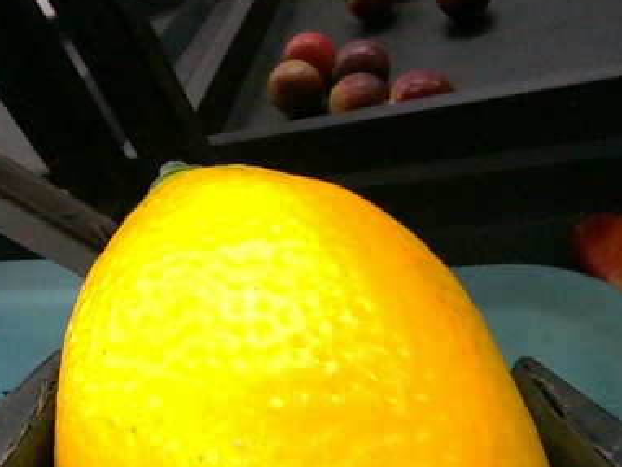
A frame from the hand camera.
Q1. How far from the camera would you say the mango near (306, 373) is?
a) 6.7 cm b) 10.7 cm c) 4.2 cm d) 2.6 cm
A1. a

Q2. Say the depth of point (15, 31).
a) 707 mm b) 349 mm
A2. a

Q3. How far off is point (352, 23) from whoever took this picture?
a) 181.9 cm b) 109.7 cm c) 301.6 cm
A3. b

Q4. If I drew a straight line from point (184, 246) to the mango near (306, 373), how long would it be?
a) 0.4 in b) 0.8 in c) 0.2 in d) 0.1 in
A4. b

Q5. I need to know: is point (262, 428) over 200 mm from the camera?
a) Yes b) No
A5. b

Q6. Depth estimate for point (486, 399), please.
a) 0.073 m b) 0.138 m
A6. a

